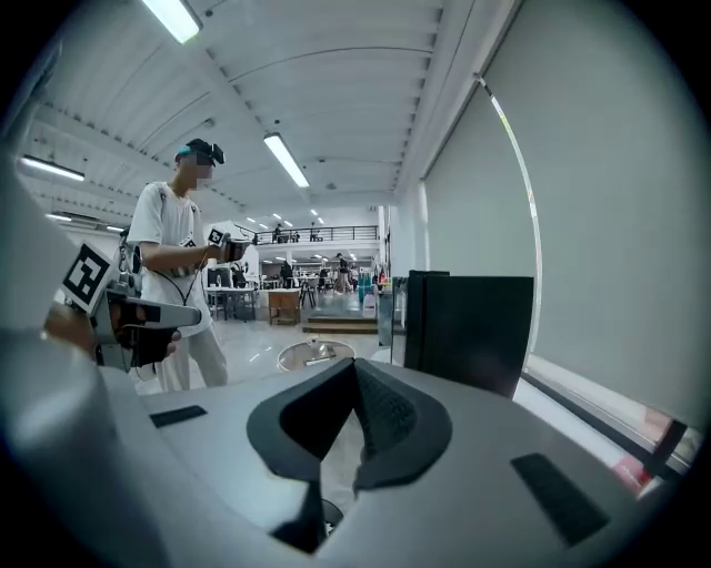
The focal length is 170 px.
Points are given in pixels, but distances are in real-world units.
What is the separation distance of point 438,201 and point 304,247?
3.36 metres

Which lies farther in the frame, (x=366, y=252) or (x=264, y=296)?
(x=366, y=252)

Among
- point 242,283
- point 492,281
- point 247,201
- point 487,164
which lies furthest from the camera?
point 242,283

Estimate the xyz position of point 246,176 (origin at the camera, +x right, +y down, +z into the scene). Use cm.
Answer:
(-197.0, -184.0, 241.8)

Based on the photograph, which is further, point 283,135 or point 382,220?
point 382,220

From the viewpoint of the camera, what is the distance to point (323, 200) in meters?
3.48

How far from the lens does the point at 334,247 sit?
4.35m

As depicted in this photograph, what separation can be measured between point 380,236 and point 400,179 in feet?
5.81

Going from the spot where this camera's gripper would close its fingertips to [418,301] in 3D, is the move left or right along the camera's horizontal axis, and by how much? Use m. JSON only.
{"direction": "right", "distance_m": 0.155}

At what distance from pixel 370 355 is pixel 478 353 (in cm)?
195.1

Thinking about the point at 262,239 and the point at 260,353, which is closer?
the point at 260,353

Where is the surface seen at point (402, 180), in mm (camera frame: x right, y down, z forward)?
(836, -1784, 2706)

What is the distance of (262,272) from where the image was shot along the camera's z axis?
4211 mm

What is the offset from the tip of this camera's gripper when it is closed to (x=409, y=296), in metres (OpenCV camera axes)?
(0.135, -0.011, 0.287)

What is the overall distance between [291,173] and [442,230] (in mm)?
2168

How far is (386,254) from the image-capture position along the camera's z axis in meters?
4.45

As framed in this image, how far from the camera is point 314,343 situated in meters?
1.31

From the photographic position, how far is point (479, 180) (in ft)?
3.46

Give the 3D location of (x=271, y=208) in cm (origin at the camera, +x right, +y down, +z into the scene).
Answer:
(-198.2, -168.0, 353.1)

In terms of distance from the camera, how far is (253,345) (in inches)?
87.68

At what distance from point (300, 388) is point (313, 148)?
276.2cm

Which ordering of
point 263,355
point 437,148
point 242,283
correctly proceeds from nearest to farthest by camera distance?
point 437,148 < point 263,355 < point 242,283

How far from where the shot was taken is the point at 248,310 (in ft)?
11.90

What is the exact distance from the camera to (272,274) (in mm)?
4215

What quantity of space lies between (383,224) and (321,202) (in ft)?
5.68

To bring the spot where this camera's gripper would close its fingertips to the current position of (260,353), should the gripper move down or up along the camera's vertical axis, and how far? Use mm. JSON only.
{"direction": "down", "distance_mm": 960}

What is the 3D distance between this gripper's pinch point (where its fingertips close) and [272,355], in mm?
2384
